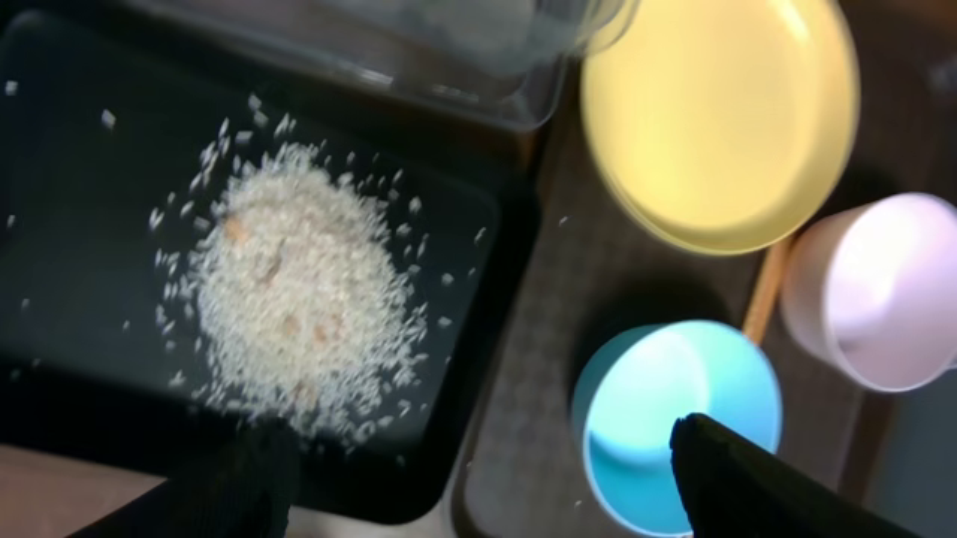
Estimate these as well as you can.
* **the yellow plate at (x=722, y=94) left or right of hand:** right
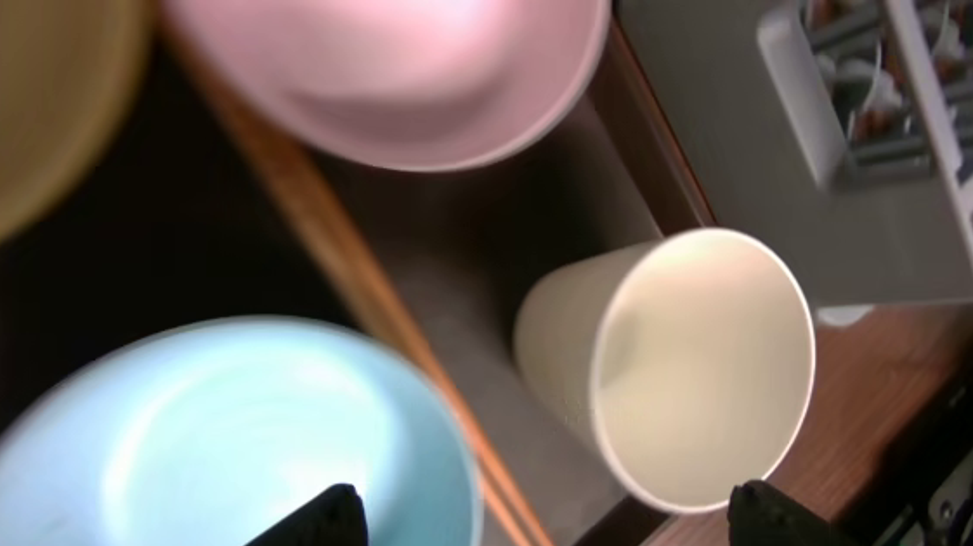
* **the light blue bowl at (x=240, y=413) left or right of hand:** left
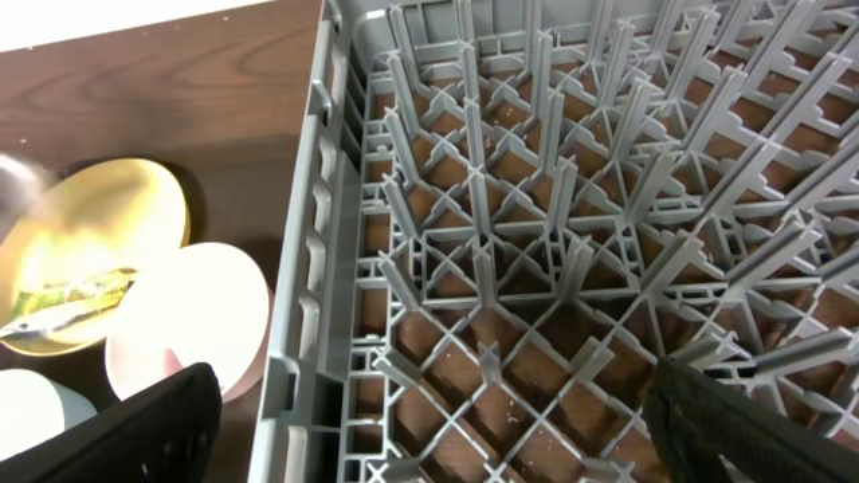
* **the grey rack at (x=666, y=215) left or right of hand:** right
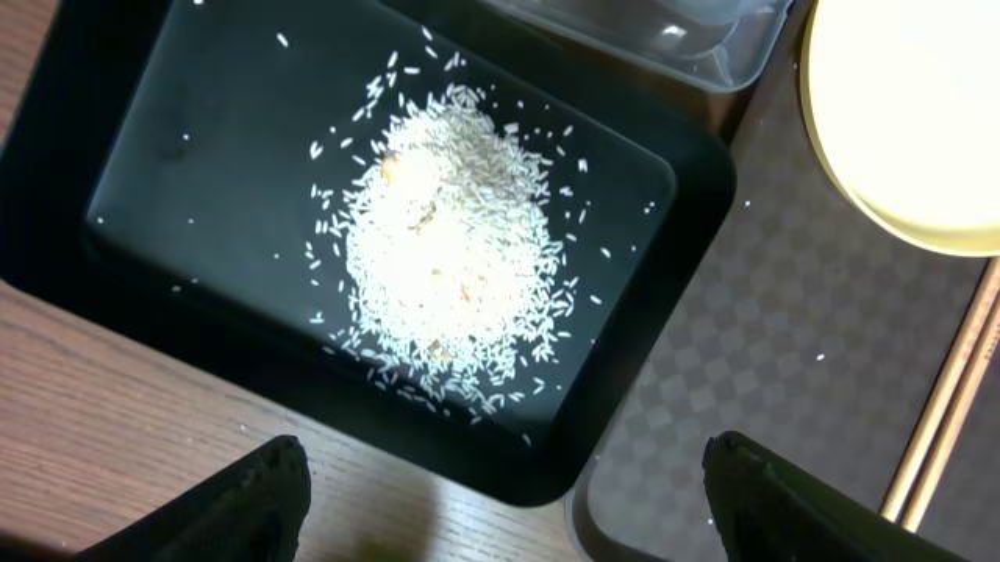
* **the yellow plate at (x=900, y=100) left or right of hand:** right
